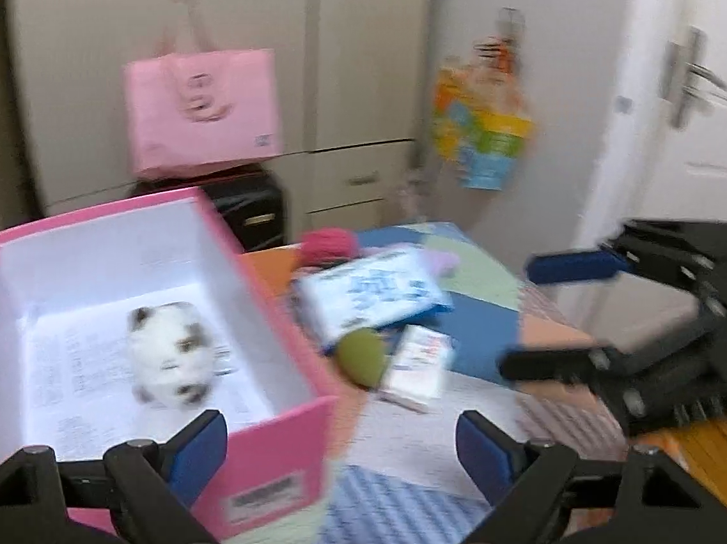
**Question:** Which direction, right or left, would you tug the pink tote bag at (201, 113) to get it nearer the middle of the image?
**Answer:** right

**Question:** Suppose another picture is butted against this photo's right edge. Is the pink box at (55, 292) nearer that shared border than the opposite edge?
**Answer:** no

